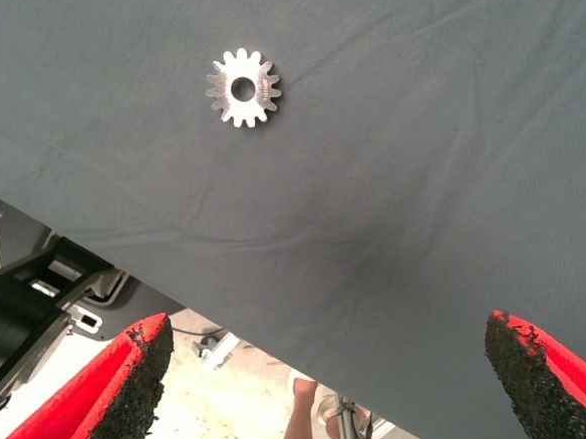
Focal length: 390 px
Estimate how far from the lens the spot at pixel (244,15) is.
26 centimetres
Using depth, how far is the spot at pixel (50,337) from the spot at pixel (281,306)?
40 centimetres
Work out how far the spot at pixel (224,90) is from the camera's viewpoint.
28 centimetres
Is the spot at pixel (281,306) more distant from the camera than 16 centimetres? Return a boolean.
true
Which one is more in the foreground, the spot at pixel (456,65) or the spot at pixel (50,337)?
the spot at pixel (456,65)
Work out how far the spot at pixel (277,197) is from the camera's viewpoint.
31 centimetres
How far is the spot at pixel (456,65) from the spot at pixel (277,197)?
16 centimetres
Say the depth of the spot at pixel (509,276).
34 centimetres
